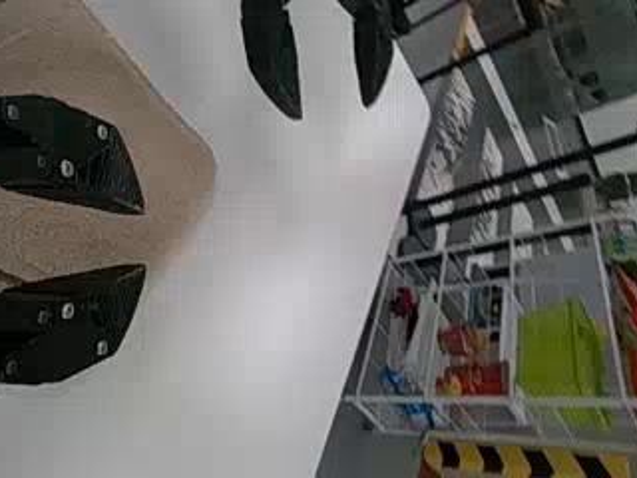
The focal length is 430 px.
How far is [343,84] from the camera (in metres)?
0.622

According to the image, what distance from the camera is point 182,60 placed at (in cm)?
39.4

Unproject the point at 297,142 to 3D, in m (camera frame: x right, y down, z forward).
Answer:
(-0.026, -0.113, 0.506)

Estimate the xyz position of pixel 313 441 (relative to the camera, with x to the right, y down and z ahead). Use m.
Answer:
(-0.006, 0.195, 0.416)

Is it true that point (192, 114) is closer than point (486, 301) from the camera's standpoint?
Yes

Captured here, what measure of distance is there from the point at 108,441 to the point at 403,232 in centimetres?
225.4

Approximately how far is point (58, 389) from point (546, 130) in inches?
297.72

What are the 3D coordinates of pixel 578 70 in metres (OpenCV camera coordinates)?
(3.961, -2.579, 6.819)

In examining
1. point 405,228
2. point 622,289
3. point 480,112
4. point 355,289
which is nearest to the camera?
point 355,289

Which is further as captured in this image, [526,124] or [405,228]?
[526,124]

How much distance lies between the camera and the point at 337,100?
1.964 feet

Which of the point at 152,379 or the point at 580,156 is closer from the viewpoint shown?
the point at 152,379

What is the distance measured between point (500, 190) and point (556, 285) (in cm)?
233.2

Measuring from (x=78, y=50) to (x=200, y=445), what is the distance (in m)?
0.301

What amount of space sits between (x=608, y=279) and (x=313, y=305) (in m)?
1.370

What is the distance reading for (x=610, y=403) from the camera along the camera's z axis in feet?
3.837

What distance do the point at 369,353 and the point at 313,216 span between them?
1.454 metres

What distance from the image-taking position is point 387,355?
1915 mm

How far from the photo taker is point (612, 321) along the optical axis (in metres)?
1.300

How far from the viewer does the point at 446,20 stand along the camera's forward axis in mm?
4170

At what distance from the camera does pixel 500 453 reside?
1917 mm

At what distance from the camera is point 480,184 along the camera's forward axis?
216.1 centimetres

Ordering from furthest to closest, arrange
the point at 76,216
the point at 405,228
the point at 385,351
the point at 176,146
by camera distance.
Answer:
the point at 405,228
the point at 385,351
the point at 176,146
the point at 76,216
